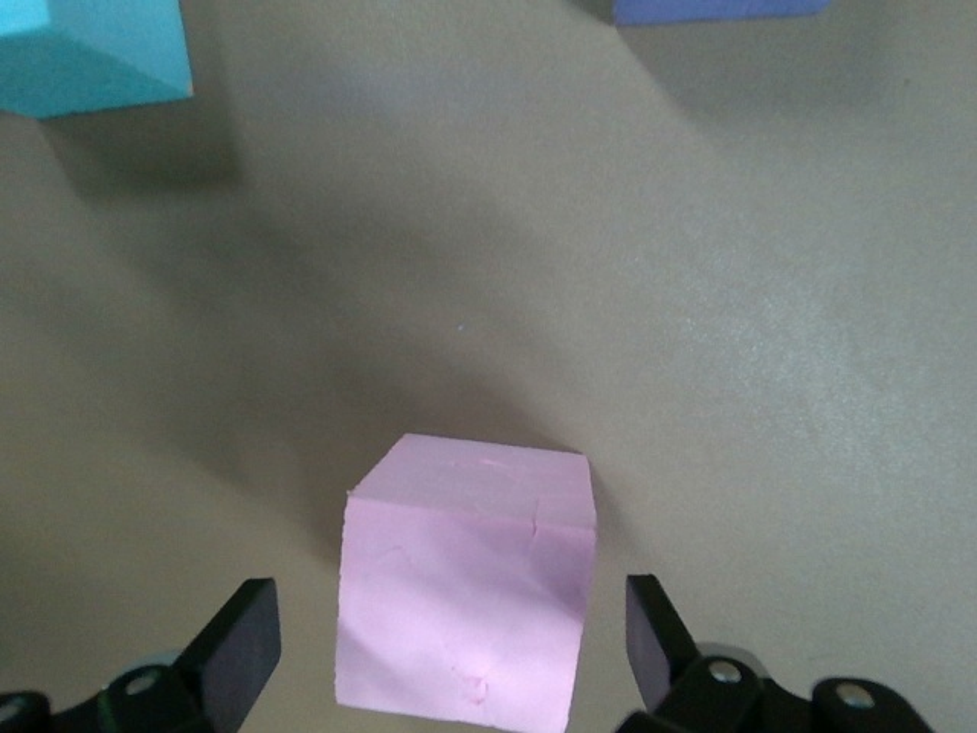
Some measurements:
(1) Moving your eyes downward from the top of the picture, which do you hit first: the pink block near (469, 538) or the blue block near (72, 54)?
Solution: The blue block
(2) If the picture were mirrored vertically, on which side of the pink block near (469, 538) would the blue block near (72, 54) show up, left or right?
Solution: Left
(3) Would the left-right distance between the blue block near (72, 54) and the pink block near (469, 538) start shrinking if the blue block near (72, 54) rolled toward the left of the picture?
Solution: No
